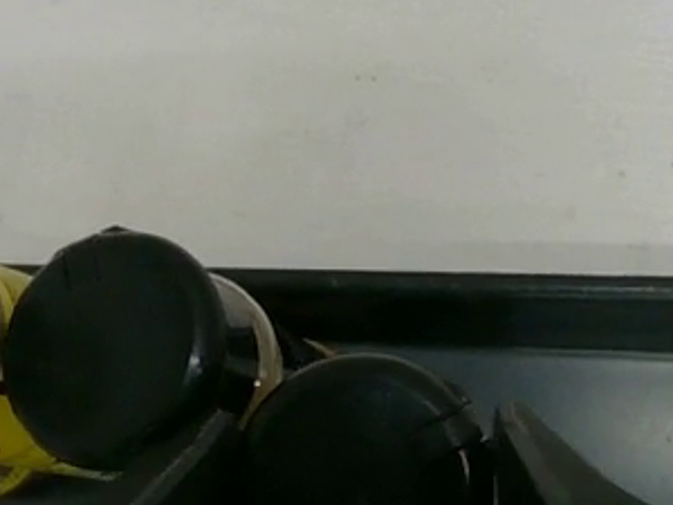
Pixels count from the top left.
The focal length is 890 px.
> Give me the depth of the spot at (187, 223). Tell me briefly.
10.7 in.
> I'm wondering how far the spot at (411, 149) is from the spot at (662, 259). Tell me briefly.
3.1 in
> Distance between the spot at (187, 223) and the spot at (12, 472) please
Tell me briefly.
Approximately 3.4 in.
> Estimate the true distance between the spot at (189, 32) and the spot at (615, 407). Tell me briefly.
Straight line: 6.9 in.
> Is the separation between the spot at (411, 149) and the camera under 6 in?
No.
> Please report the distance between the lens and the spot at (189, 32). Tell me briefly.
Roughly 11.4 in from the viewpoint.
